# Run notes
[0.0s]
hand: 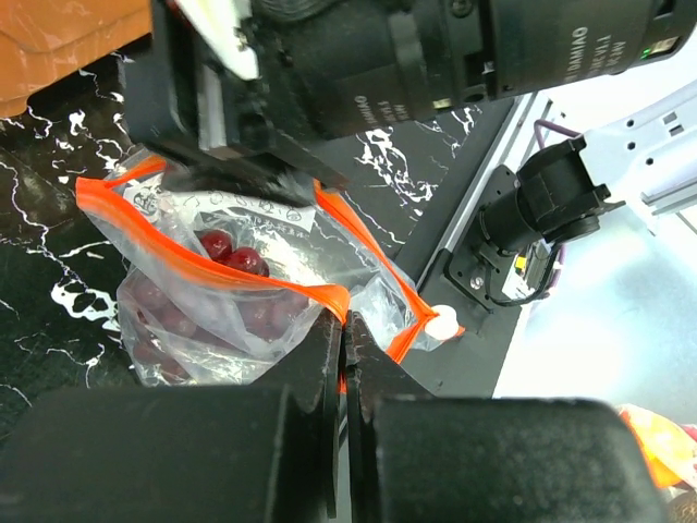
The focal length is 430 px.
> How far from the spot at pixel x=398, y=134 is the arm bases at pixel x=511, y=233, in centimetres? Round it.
17cm
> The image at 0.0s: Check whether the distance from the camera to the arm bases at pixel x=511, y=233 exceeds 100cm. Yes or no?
no
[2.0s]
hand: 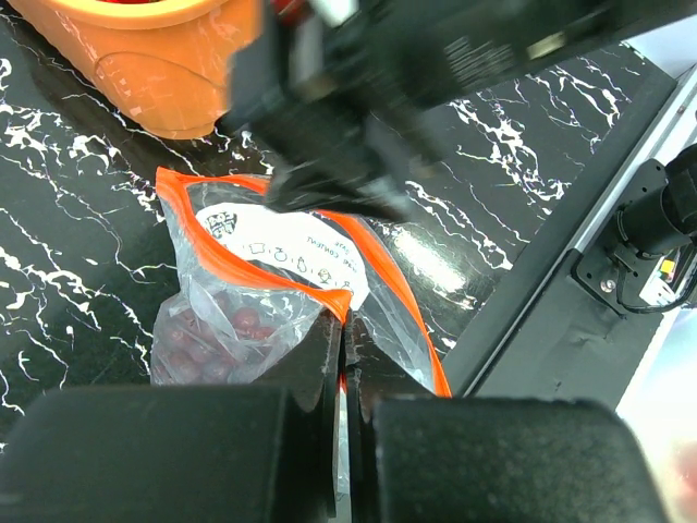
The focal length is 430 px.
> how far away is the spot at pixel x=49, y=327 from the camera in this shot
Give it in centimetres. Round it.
34cm
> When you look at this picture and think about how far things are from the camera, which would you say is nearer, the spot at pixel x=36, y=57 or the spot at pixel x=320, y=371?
the spot at pixel x=320, y=371
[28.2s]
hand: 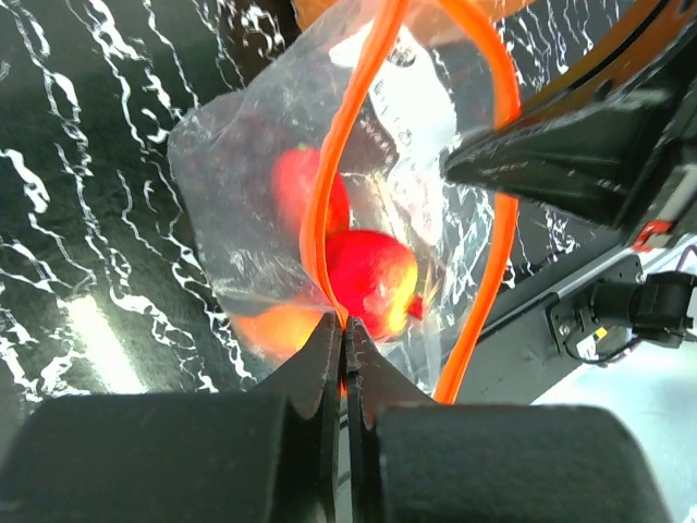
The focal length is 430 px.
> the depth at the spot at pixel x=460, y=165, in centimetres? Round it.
20cm
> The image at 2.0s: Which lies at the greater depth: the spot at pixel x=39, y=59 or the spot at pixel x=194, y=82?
the spot at pixel x=39, y=59
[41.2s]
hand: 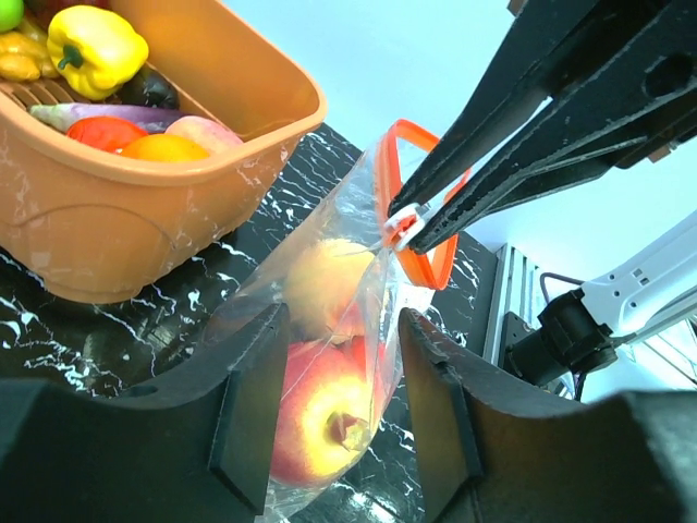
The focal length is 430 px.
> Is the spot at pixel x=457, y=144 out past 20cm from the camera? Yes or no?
no
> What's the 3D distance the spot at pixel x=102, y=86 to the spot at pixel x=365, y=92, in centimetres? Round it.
45cm
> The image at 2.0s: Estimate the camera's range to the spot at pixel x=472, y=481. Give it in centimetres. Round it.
3cm
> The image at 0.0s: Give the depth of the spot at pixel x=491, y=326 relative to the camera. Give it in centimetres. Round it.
46cm
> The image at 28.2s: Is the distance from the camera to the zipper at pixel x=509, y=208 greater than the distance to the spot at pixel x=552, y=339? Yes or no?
no
